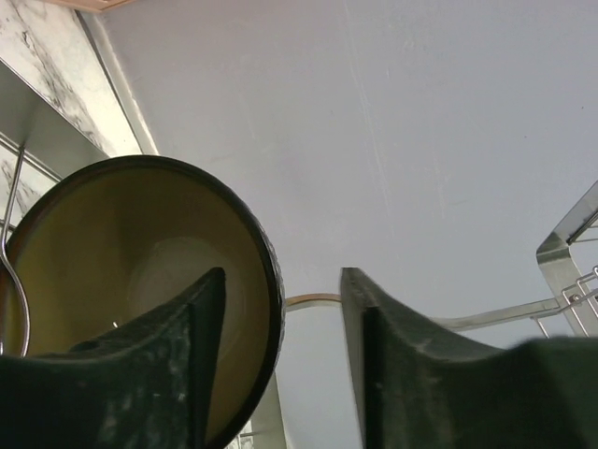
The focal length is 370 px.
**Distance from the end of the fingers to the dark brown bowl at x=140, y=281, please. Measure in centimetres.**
6.1 centimetres.

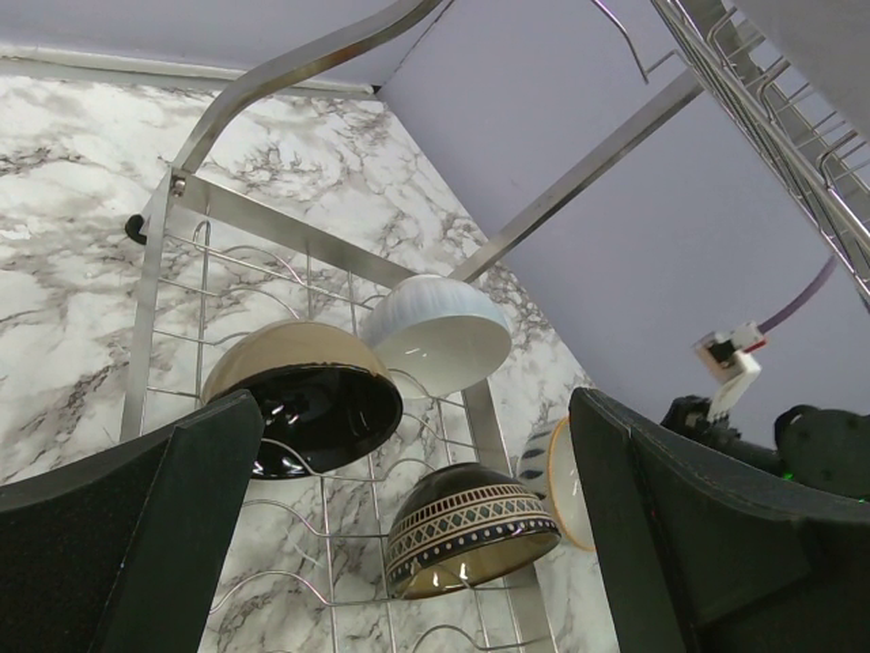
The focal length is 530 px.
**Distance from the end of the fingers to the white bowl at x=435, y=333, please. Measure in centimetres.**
22.8 centimetres.

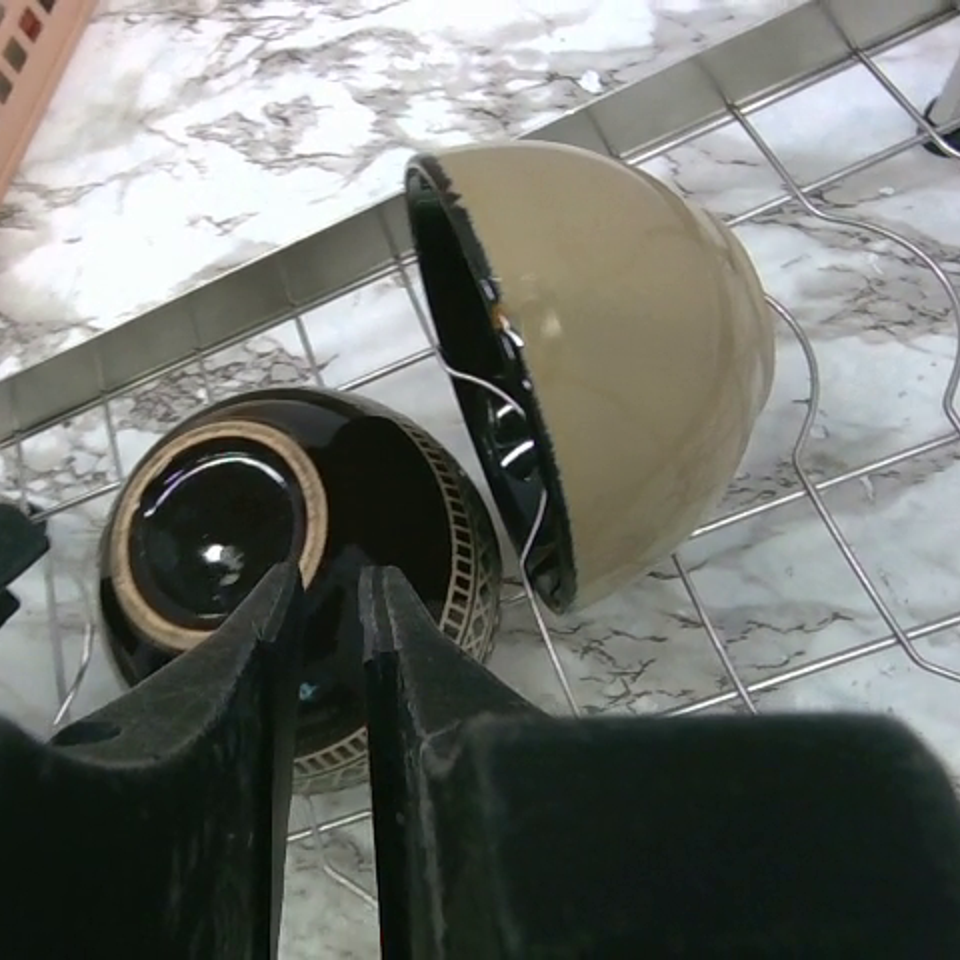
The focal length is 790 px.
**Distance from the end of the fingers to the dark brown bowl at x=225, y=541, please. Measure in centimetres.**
4.1 centimetres.

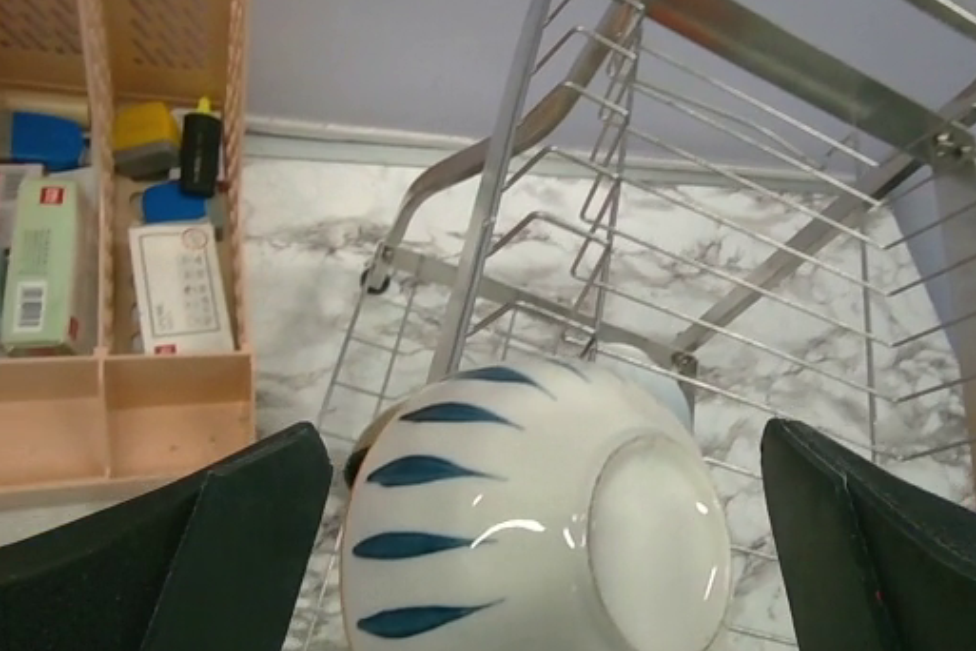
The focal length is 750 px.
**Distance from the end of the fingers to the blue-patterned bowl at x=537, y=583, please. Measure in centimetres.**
3.1 centimetres.

